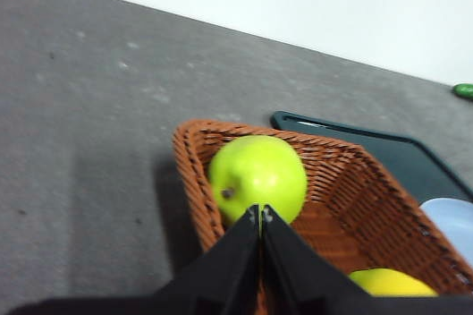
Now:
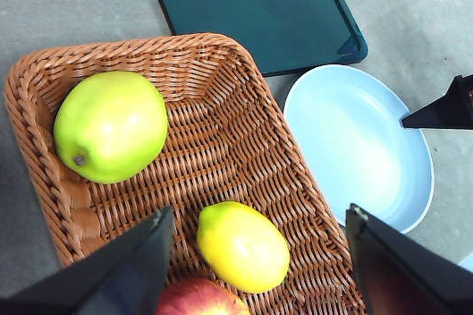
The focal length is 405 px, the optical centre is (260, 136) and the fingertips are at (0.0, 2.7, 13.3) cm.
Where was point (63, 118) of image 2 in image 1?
[220, 155]
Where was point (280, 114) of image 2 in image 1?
[418, 206]
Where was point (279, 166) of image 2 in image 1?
[425, 258]
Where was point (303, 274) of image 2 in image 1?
out of view
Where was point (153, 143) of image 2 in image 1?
[297, 193]
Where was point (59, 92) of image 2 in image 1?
[208, 155]
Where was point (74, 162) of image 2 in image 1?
[223, 196]
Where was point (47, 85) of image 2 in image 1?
[201, 147]
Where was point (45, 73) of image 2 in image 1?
[202, 136]
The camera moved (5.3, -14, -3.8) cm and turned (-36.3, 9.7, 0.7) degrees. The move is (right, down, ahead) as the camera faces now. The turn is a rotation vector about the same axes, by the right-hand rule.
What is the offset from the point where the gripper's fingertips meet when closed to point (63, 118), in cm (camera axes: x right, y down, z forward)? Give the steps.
In image 1: (220, 155)
Lens distortion: small
Corrected for the turn = (220, 155) rotated by (36.3, -9.7, -0.7) degrees = (129, -138)
Disparity in y = -138 - 118 = -256 px
Pixels from centre = -138 - 136 = -274 px
Depth = (focal length * move down - pixels from centre * move ahead) / disparity = (405 * (-14) - (-274) * (-3.8)) / (-256) = (-5670 - 1041.2) / (-256) = -6711.2 / (-256) = 26.2 cm
Right of the camera = (x - centre x) * depth / focal length = (63 - 260) * 26.2 / 405 = -12.7 cm
Down from the camera = (y - centre y) * depth / focal length = (118 - 136) * 26.2 / 405 = -1.2 cm
From the fingertips = (right, down, depth) - fingertips = (-12.7, -1.2, 26.2) - (0.0, 2.7, 13.3) = (-12.7, -3.9, 12.9) cm
Between the fingers? no
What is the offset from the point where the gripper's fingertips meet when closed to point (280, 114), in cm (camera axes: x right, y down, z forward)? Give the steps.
In image 1: (418, 206)
Lens distortion: small
Corrected for the turn = (418, 206) rotated by (36.3, -9.7, -0.7) degrees = (352, -65)
Disparity in y = -65 - 114 = -179 px
Pixels from centre = -65 - 136 = -201 px
Depth = (focal length * move down - pixels from centre * move ahead) / disparity = (405 * (-14) - (-201) * (-3.8)) / (-179) = (-5670 - 763.8) / (-179) = -6433.8 / (-179) = 35.9 cm
Right of the camera = (x - centre x) * depth / focal length = (280 - 260) * 35.9 / 405 = 1.8 cm
Down from the camera = (y - centre y) * depth / focal length = (114 - 136) * 35.9 / 405 = -2.0 cm
From the fingertips = (right, down, depth) - fingertips = (1.8, -2.0, 35.9) - (0.0, 2.7, 13.3) = (1.8, -4.7, 22.6) cm
Between the fingers? no
